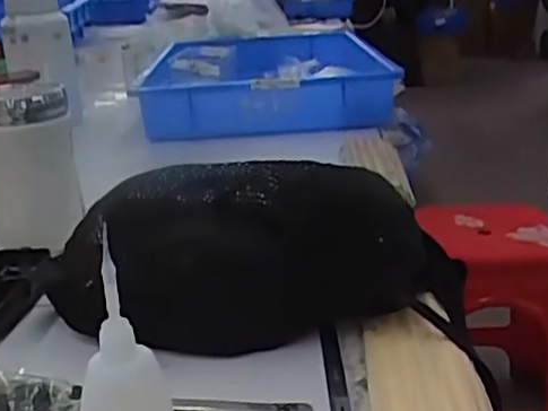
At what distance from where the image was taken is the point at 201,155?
1.092 meters

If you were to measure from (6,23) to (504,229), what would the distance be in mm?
1006

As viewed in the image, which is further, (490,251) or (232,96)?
(490,251)

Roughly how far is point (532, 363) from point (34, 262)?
148.0 cm

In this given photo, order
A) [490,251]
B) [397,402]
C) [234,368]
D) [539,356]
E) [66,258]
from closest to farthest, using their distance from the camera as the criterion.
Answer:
[397,402], [234,368], [66,258], [490,251], [539,356]

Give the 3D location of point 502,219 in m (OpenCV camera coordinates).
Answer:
(0.479, 0.030, 1.529)

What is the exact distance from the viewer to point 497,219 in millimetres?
1525

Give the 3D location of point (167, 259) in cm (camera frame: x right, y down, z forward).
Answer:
(-6.5, 3.3, 45.0)

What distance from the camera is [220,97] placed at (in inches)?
36.81

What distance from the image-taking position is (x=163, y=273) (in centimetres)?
44.7

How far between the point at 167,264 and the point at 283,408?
11.2 centimetres

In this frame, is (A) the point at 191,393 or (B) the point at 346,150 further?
(B) the point at 346,150

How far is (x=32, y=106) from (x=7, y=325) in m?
0.182

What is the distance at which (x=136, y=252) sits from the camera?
1.478 ft

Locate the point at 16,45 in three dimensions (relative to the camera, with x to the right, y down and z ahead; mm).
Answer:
(-356, -221, 1011)

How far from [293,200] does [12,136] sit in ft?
0.881

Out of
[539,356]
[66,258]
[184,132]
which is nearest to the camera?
[66,258]

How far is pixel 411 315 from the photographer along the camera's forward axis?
48.4cm

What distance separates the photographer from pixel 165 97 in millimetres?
915

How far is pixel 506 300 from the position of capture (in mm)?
1379

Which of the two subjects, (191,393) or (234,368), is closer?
(191,393)

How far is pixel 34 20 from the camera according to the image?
1019 millimetres

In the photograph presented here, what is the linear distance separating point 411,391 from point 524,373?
1.483 meters
